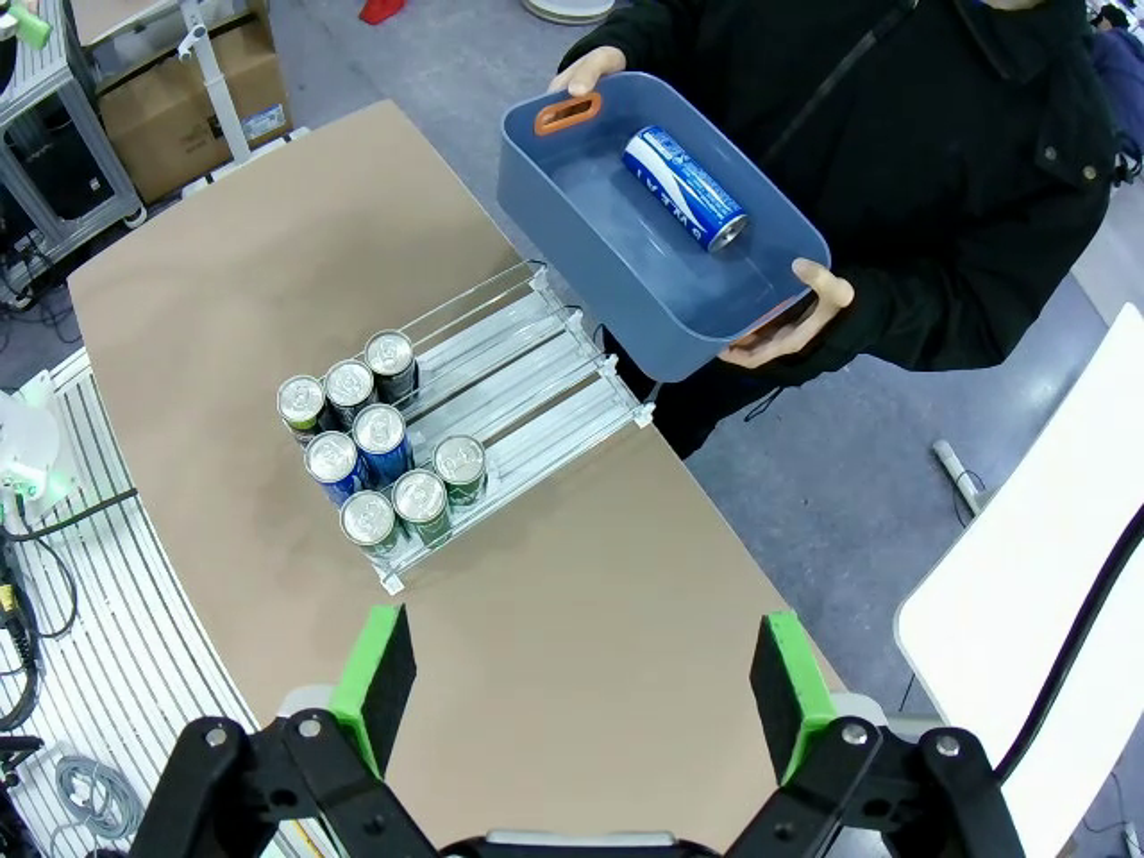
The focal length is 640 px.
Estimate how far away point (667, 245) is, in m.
0.610
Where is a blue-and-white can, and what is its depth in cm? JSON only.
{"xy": [656, 159], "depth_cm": 58.3}
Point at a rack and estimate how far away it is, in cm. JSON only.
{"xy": [513, 374], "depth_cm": 79.3}
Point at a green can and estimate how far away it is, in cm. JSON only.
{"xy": [419, 492], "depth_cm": 59.4}
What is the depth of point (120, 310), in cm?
74.8
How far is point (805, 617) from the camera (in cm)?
170.8
